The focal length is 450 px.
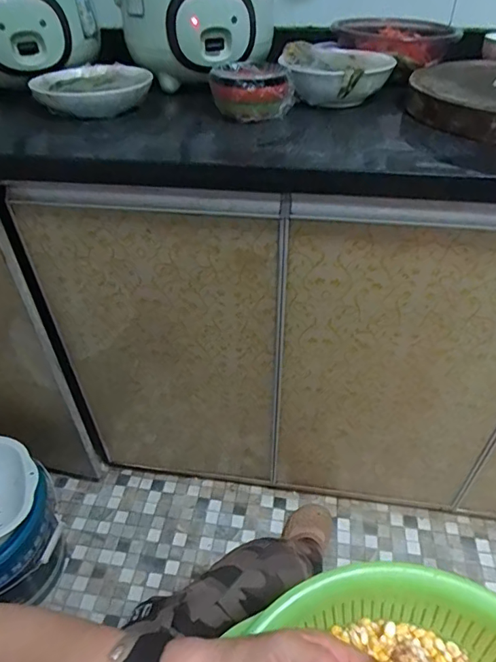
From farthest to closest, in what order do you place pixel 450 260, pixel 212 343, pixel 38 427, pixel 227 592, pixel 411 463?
pixel 38 427
pixel 411 463
pixel 212 343
pixel 450 260
pixel 227 592

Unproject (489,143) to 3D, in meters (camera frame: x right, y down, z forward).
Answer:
(0.303, -0.236, 0.565)

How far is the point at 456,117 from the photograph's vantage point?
0.587m

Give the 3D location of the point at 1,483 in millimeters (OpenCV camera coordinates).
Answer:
(-491, 304, 896)

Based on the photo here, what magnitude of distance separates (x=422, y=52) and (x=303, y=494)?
0.953 metres

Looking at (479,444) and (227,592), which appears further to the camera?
(479,444)

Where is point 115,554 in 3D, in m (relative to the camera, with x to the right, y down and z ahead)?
(-0.293, 0.494, 0.997)

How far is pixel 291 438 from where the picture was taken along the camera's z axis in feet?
3.039

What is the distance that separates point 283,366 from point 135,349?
273 mm

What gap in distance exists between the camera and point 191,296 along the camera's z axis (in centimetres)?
71.8

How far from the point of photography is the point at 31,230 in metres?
0.684

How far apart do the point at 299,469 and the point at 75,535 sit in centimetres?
53.4

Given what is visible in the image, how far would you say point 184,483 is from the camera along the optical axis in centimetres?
111.1

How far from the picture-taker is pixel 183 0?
665 millimetres

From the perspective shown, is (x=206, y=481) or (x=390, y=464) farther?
(x=206, y=481)

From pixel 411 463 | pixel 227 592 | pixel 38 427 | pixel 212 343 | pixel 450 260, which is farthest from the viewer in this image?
pixel 38 427

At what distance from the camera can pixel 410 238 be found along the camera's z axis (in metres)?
0.598

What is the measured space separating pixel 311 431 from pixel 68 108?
2.320ft

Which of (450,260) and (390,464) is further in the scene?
(390,464)

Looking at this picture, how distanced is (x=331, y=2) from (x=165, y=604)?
1067 millimetres

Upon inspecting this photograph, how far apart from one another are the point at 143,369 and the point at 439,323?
52.1 centimetres

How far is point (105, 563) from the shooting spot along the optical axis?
98.1 cm

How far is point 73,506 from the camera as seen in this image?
1.085 metres
